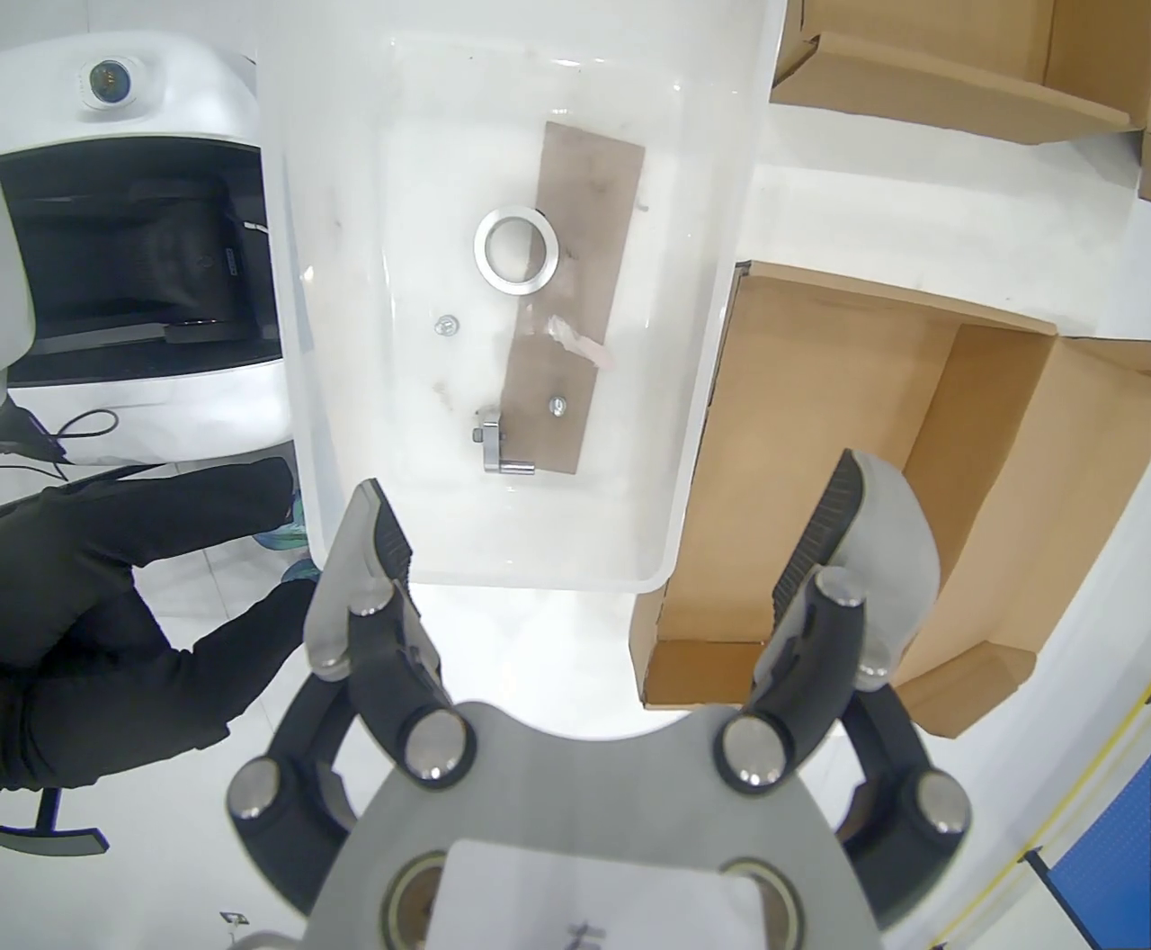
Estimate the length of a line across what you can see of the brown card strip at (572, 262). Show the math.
Real size ≈ 21.0 cm
Edge pixels: (536, 467), (596, 135)
Apparent size = sqrt((596 - 536)^2 + (467 - 135)^2) = 337 px
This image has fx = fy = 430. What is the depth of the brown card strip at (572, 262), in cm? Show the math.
Depth = focal length * real size / apparent size = 430 * 21.0 / 337 = 26.8 cm
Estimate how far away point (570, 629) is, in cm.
37.7
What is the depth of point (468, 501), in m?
0.322
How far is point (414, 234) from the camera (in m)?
0.252
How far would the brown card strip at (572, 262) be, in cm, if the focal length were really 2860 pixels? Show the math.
Depth = focal length * real size / apparent size = 2860 * 21.0 / 337 = 178.2 cm
